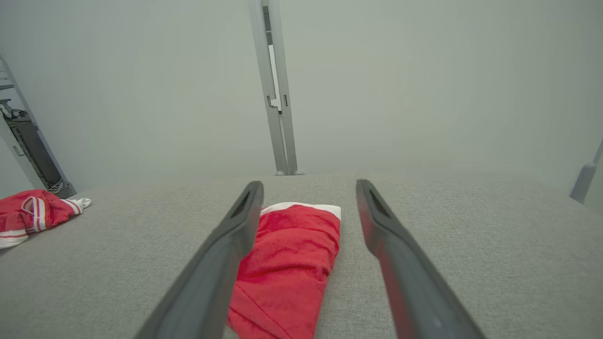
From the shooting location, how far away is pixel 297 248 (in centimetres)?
24.1

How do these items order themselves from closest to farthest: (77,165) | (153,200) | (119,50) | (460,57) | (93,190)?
(153,200) → (93,190) → (460,57) → (119,50) → (77,165)

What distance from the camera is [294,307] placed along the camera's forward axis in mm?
199

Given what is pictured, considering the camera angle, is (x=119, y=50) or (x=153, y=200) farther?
(x=119, y=50)

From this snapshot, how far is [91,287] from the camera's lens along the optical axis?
0.271 metres

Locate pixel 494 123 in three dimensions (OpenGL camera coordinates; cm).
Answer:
(57.5, 13.3, -67.3)

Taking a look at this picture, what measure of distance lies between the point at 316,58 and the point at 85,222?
65.2cm

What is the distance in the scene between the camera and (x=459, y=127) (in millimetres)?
691

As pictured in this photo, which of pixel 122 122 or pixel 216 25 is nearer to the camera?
pixel 216 25

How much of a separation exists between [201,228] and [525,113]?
892 millimetres

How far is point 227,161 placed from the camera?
2.762 feet

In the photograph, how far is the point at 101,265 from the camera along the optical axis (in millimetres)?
303

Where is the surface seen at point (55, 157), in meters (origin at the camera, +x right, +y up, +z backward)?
(-1.036, 0.048, -0.937)

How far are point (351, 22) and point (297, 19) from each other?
5.68 inches

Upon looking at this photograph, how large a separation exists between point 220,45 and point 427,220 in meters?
0.701

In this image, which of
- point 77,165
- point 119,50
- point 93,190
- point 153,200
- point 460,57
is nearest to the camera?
point 153,200

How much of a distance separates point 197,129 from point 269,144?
25.6cm

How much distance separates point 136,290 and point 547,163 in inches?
42.20

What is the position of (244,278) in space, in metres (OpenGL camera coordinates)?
(-0.056, -0.111, -0.232)

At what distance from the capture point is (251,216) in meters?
0.091

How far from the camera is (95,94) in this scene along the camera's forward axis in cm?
79.7

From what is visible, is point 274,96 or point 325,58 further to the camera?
point 274,96

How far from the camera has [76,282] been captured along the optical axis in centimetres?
28.1
